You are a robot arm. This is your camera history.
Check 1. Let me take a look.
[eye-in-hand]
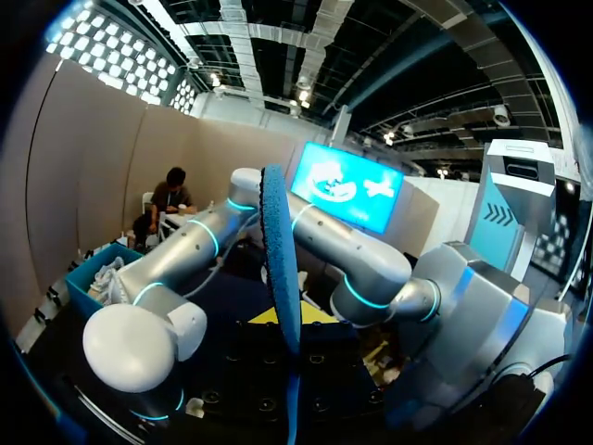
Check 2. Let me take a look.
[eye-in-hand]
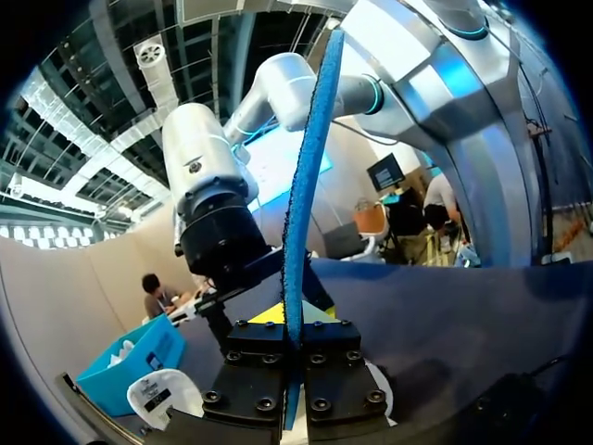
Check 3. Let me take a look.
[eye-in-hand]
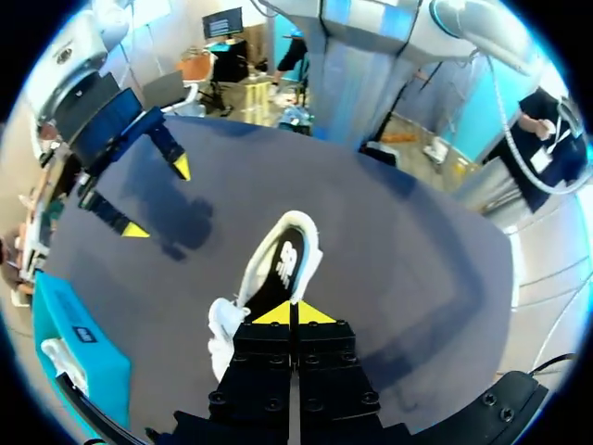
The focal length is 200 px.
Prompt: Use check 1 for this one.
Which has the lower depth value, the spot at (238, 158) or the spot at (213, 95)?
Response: The spot at (238, 158) is nearer.

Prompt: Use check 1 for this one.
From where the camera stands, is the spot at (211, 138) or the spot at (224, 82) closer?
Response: The closer one is the spot at (211, 138).

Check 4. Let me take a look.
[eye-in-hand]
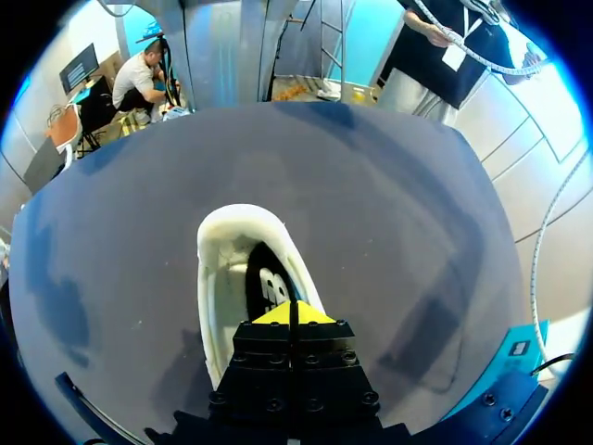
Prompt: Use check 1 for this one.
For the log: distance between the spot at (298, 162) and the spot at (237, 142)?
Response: About 81 cm apart.

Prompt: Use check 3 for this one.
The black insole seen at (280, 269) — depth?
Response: 26 cm or so.

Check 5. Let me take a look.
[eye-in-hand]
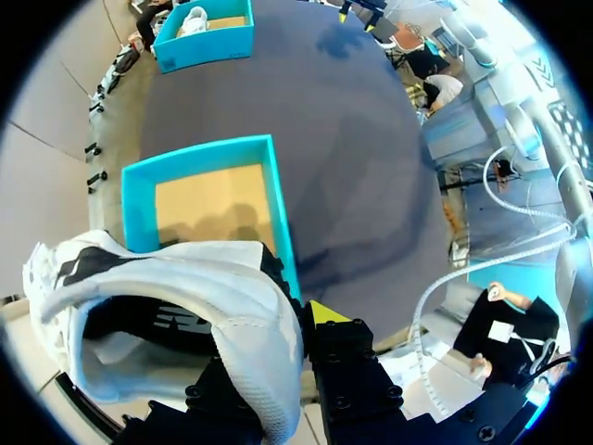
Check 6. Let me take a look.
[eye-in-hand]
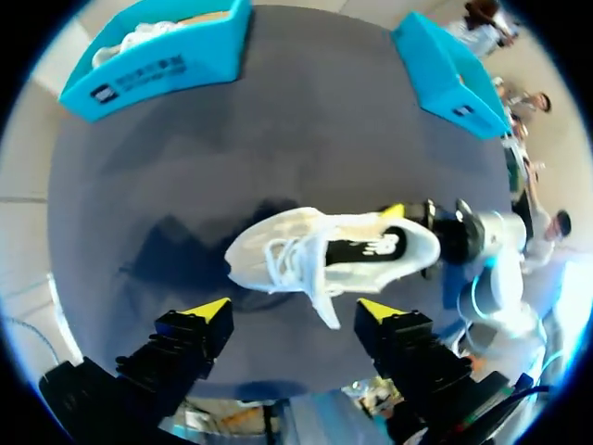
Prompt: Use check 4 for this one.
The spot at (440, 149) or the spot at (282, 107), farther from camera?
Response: It's the spot at (440, 149).

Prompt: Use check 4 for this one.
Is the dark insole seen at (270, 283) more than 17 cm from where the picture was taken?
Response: no

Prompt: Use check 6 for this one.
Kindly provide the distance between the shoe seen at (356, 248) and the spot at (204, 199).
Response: ~24 cm

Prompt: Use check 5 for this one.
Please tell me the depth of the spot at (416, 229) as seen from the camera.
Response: Estimated at 57 cm.

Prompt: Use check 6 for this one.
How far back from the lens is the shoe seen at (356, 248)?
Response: Depth: 28 cm.

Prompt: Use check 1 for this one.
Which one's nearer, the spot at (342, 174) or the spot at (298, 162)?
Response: That would be the spot at (342, 174).

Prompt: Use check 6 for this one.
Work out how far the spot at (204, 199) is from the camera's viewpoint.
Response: About 27 cm.

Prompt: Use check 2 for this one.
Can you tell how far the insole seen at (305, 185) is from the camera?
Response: Roughly 7 cm from the viewpoint.

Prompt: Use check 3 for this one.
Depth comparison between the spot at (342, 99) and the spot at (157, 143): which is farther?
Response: The spot at (342, 99) is further.

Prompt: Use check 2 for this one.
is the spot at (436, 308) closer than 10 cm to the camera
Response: no

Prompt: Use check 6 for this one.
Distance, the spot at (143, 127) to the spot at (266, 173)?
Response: Around 26 cm.

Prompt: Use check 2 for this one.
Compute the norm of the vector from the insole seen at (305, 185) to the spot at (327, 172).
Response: Around 236 cm.

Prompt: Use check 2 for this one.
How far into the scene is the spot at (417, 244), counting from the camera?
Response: About 193 cm from the camera.

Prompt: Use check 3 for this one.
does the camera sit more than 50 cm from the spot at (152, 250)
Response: no

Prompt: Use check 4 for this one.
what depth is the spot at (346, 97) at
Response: 170 cm or so.

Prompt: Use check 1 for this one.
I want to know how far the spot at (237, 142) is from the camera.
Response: About 218 cm.

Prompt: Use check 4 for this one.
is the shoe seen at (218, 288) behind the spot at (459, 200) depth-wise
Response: no

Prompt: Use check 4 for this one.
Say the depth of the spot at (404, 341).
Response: 18 cm from the camera.

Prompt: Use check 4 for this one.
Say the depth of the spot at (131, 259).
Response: Depth: 17 cm.

